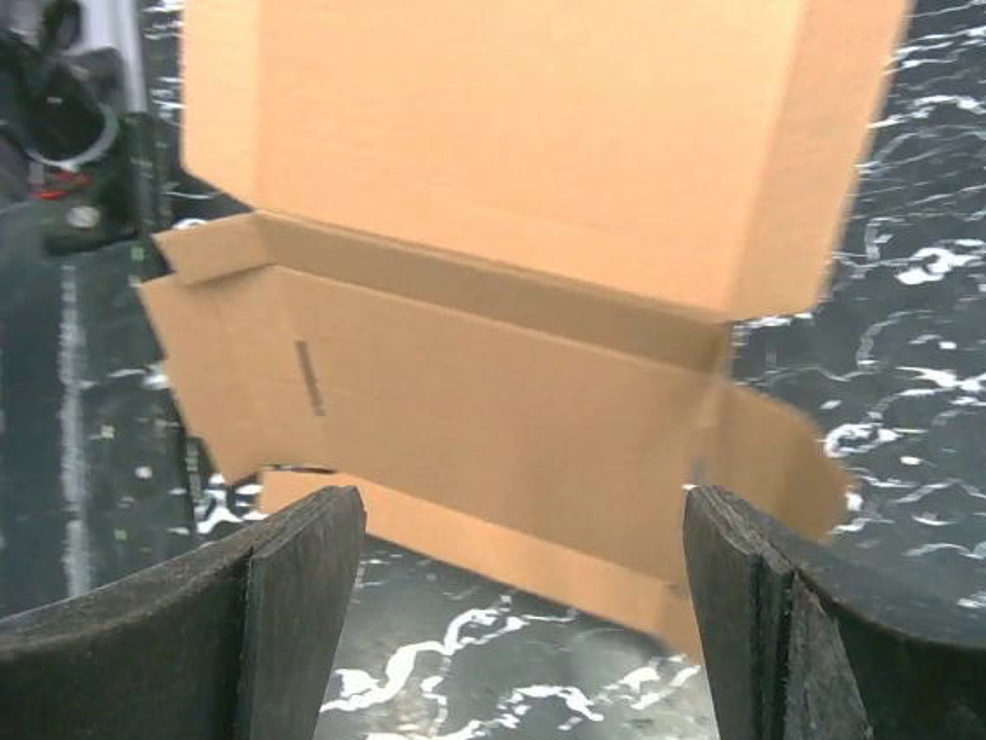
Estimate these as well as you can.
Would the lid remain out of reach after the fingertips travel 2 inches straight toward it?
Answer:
Yep
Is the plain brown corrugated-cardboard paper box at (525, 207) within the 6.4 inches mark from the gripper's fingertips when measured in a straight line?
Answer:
Yep
